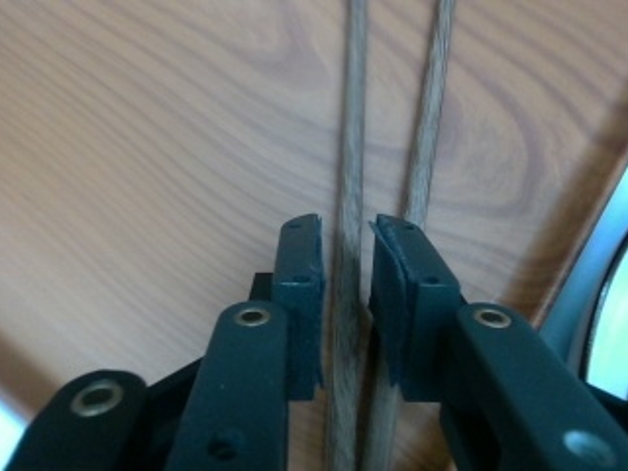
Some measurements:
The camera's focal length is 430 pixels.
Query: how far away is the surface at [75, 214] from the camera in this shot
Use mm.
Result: 118
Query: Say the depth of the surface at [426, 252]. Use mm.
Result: 83
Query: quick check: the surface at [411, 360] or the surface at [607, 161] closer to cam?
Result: surface at [411, 360]
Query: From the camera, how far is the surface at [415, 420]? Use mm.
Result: 109
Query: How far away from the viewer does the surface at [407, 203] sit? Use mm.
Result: 126
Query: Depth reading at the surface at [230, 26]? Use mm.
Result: 138
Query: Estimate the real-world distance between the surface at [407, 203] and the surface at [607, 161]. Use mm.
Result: 66
